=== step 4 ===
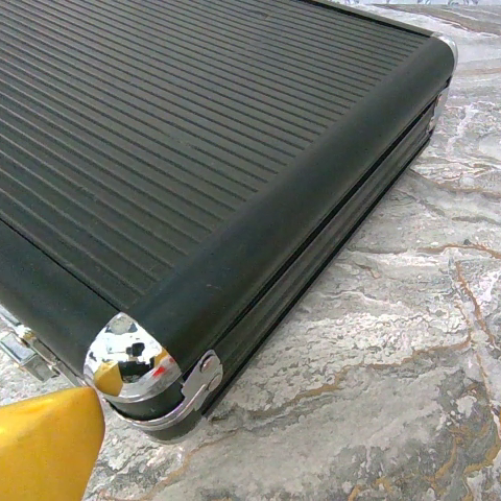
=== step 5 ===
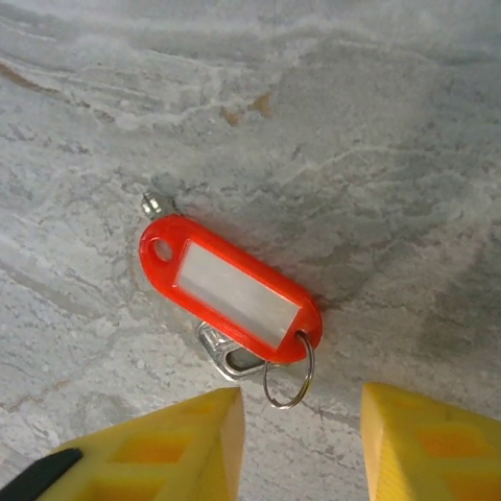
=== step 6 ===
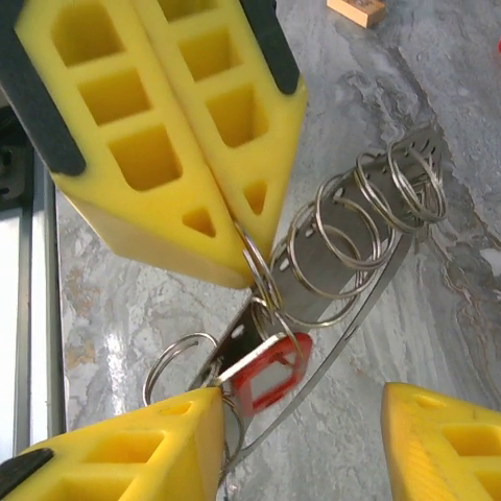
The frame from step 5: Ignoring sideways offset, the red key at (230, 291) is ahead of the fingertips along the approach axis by 15 mm.
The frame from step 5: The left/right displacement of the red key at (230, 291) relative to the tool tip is 18 mm to the left.
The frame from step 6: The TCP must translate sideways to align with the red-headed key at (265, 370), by 9 mm to the left.
